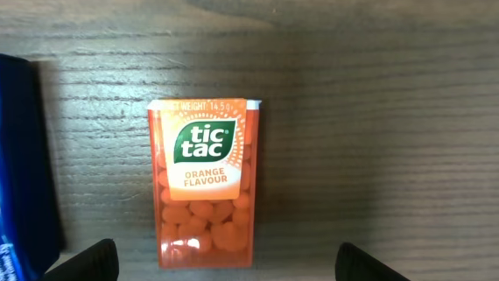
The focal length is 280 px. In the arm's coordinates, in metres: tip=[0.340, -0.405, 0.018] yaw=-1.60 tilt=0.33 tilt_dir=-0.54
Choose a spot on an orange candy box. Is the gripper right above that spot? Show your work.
Orange candy box: pixel (205, 180)
Where the gripper would land: (219, 249)
Error right in the picture: about -0.005 m
Error up in the picture: about 0.027 m
Picture right, in the arm's axes = (cos(yaw), sin(yaw)) = (cos(-1.60), sin(-1.60)) = (-0.029, -1.000)
Picture up, in the arm's axes = (-sin(yaw), cos(yaw)) = (1.000, -0.029)
Move = error right * picture right + error up * picture up = -0.005 * (-0.029, -1.000) + 0.027 * (1.000, -0.029) = (0.027, 0.004) m
Goal = tip + move = (0.340, -0.405) + (0.027, 0.004) = (0.367, -0.401) m
Distance to move = sqrt(0.027^2 + 0.004^2) = 0.027 m
Lined up (within 0.02 m)? 0.027 >= 0.02, so no
